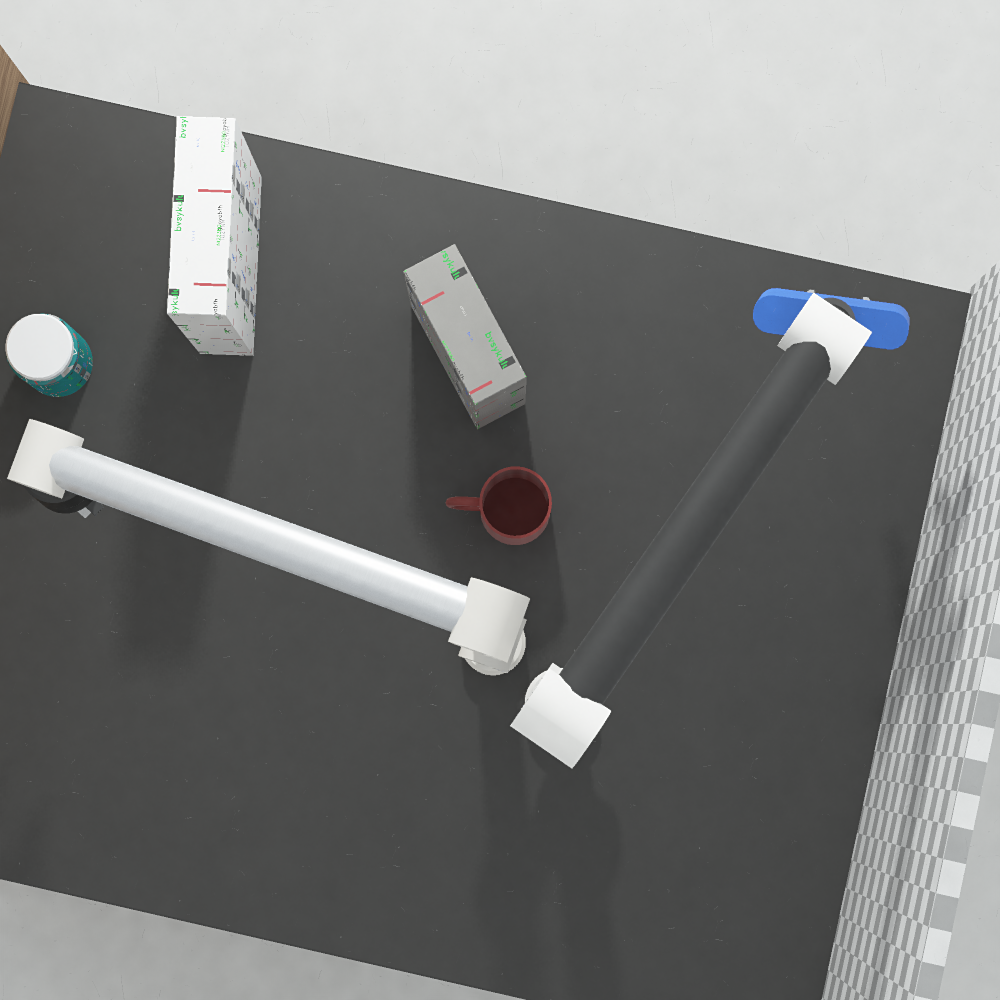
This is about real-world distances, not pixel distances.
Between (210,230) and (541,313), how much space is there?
0.44m

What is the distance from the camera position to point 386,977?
3.40m

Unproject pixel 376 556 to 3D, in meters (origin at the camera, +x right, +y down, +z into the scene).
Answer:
(-0.107, 0.049, 2.246)

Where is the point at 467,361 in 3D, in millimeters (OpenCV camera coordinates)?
(-33, -140, 2633)

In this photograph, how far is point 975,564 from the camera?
7.988 ft

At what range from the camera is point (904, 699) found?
2.69m

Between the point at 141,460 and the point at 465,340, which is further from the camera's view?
the point at 141,460

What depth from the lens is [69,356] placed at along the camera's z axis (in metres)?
2.73

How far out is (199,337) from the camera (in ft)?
8.97

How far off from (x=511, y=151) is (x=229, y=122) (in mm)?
949

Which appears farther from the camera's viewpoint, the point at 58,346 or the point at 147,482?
the point at 58,346

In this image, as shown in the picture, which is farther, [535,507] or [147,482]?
[535,507]

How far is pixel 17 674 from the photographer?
2828mm

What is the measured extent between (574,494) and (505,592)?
0.66 meters

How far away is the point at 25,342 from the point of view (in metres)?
2.73

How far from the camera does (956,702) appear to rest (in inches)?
93.25

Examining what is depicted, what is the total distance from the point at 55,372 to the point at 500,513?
502 mm
